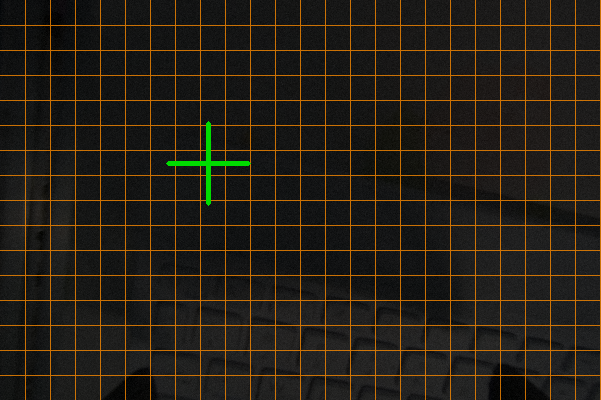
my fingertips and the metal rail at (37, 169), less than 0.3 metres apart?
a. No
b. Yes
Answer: b.
